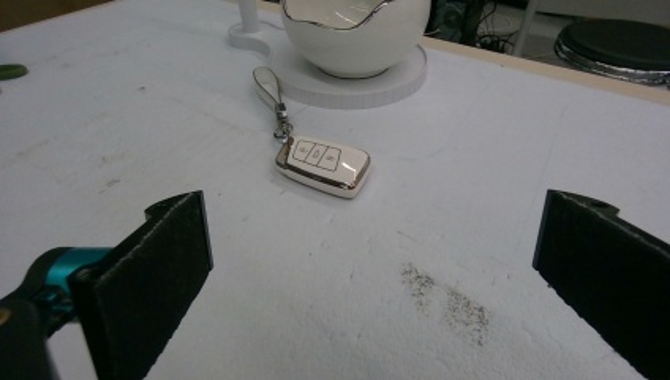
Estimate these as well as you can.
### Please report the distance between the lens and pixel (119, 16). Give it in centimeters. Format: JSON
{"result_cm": 51.1}

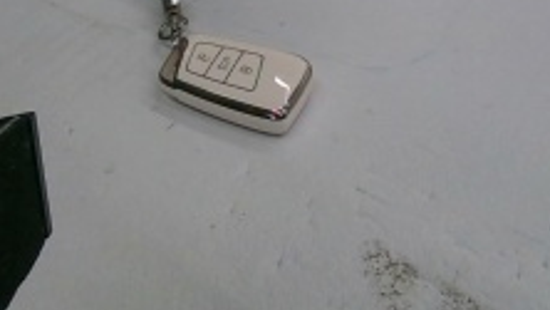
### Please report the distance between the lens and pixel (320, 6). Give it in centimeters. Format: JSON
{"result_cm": 28.6}

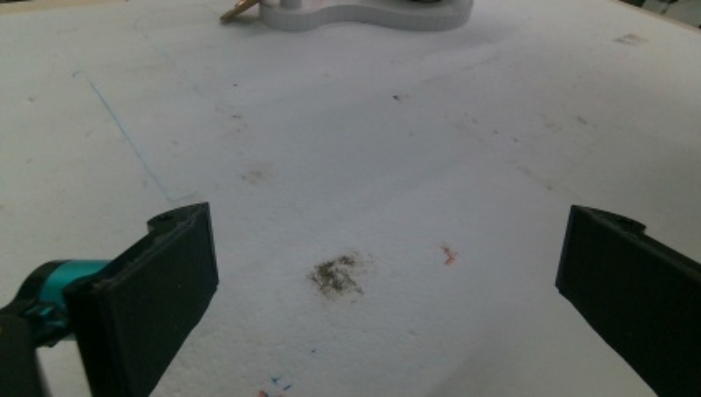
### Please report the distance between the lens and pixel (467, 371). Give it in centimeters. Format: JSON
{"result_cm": 13.4}

